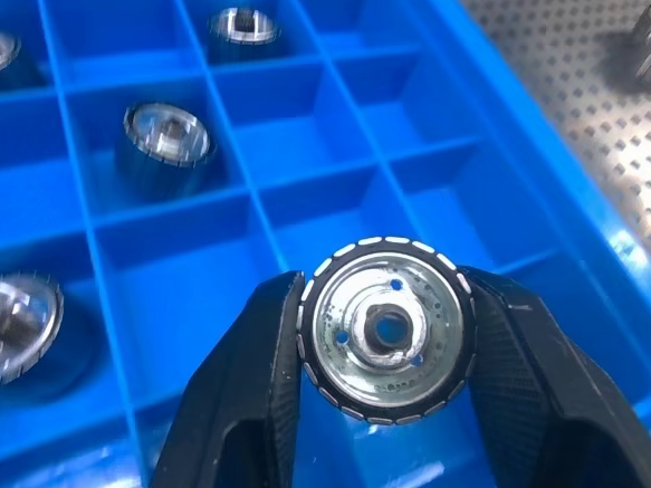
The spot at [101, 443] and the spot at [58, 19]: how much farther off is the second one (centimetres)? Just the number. 5.2
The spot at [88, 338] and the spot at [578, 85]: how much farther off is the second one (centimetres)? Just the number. 16.3
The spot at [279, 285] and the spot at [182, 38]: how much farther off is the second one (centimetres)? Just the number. 10.3
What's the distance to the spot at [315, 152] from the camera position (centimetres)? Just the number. 20.3
